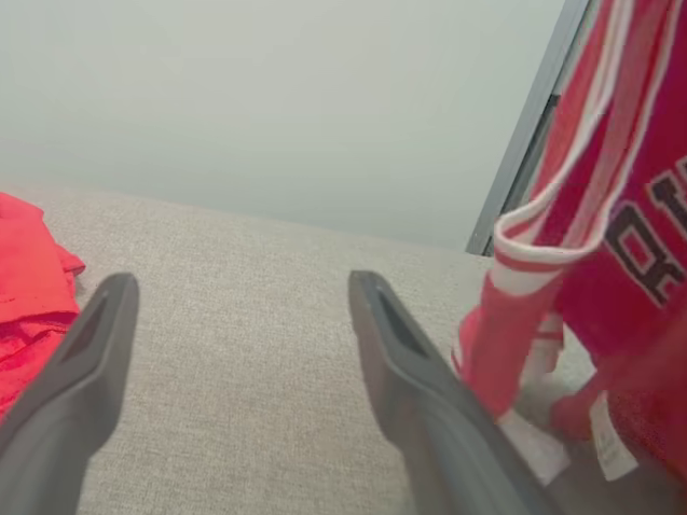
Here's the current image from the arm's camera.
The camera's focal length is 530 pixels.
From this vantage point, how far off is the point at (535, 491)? 6.7 centimeters.
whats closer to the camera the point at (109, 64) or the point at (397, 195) The point at (109, 64).
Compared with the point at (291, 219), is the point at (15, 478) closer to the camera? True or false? True.
